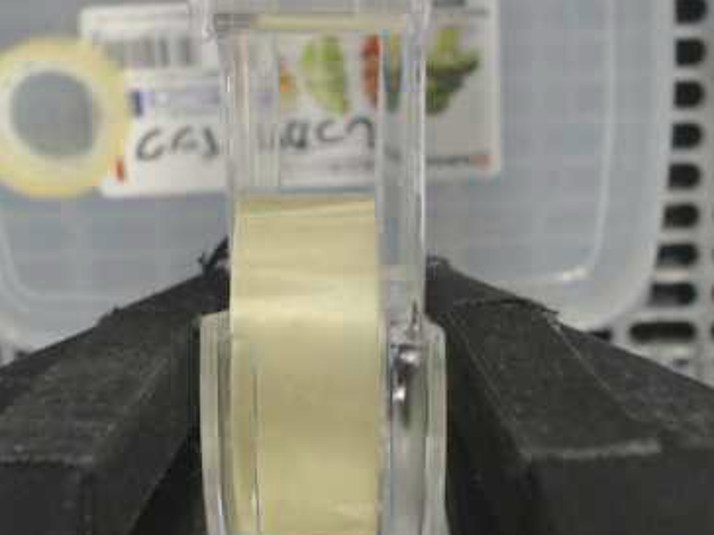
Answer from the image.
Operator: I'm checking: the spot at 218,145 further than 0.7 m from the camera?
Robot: no
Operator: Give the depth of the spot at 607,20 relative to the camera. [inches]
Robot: 13.5 in
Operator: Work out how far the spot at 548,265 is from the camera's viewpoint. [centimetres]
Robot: 36.3 cm
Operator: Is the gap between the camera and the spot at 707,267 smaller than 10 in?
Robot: no
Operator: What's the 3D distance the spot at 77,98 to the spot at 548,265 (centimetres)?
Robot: 14.2 cm
